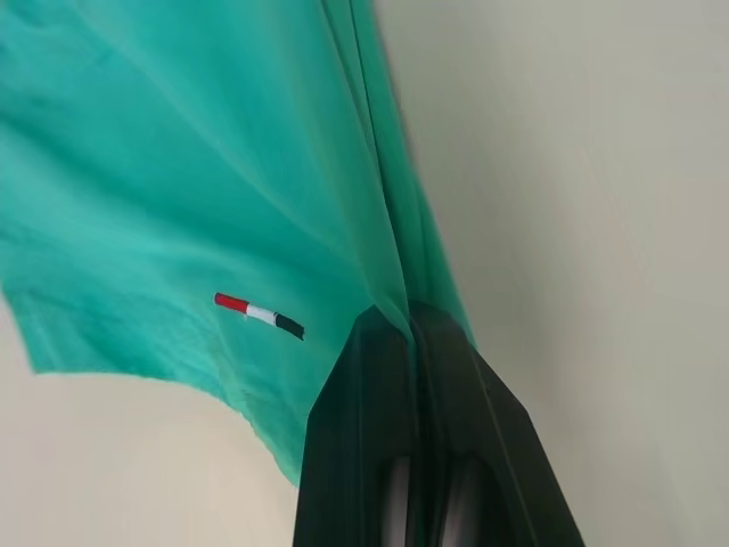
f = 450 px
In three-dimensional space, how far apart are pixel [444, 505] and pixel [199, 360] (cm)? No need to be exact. 13 cm
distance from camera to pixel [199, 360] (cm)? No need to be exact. 17 cm
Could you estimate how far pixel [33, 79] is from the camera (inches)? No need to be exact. 6 in
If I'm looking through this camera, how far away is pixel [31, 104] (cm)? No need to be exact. 17 cm
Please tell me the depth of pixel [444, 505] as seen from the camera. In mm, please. 62 mm
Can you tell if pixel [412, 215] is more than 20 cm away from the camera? no
